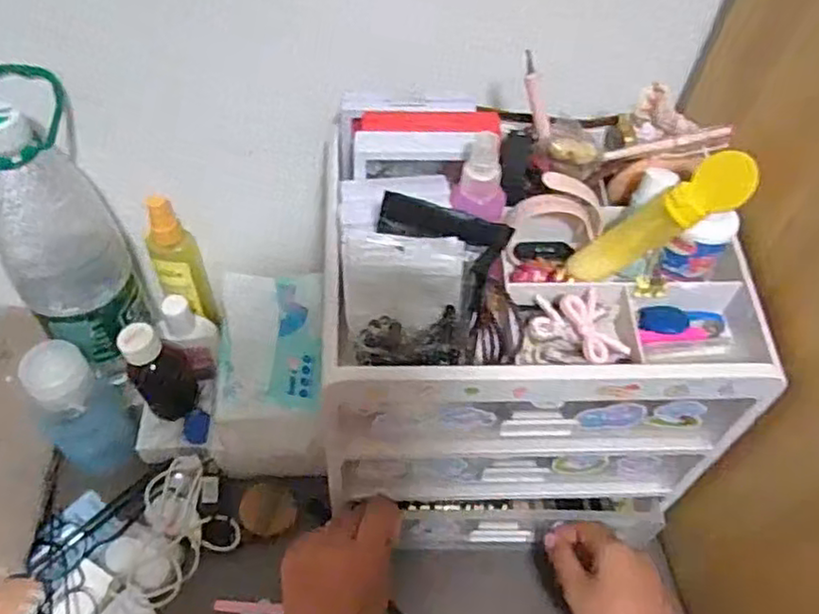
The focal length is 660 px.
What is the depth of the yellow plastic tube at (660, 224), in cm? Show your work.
Endpoints: (568, 280), (753, 157)
Real size: about 13.7 cm
Apparent size = sqrt((753 - 568)^2 + (280 - 157)^2) = 222 px
Depth = focal length * real size / apparent size = 660 * 13.7 / 222 = 40.7 cm
